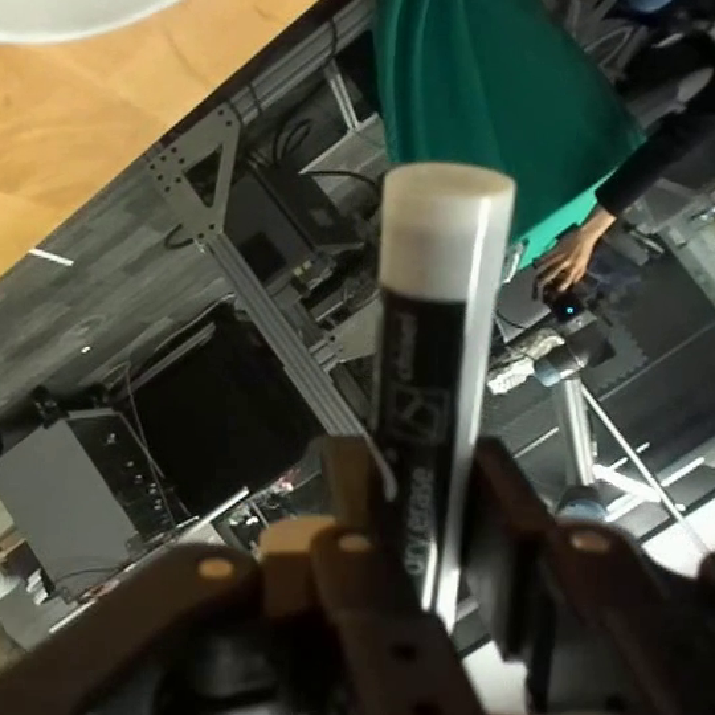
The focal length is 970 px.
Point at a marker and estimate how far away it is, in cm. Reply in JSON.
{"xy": [445, 199], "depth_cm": 13.5}
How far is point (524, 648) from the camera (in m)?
0.14
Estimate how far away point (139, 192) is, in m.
2.65
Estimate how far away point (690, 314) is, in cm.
518.8
